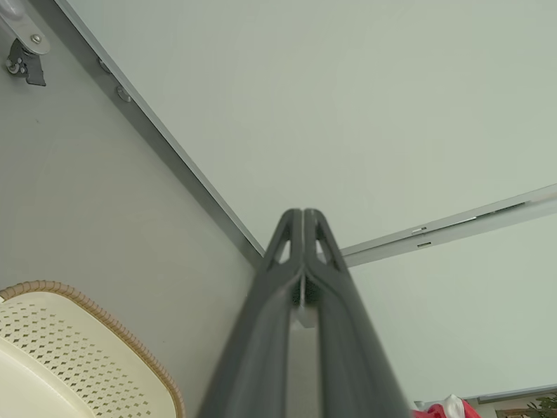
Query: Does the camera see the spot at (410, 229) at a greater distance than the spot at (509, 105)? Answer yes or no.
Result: Yes.
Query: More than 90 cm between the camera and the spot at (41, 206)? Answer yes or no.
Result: No.
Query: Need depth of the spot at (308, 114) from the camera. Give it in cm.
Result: Close to 68.4 cm.
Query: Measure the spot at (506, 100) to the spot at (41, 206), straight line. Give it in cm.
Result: My estimate is 82.4 cm.
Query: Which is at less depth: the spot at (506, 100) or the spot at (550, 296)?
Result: I'd say the spot at (506, 100).
